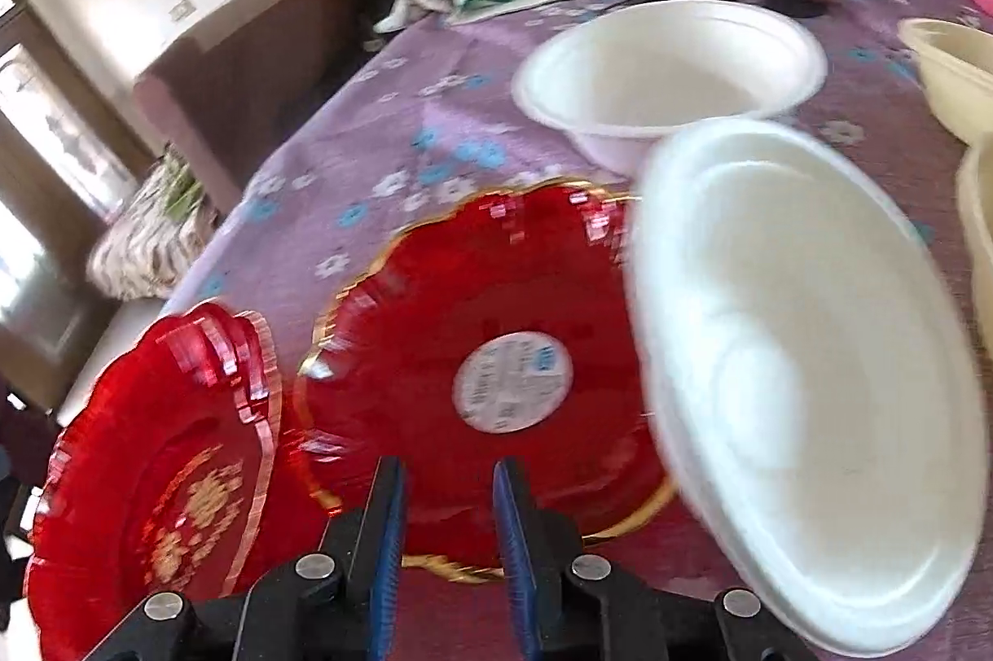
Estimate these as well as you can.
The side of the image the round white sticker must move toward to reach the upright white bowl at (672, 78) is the right.
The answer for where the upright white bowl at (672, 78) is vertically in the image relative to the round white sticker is up.
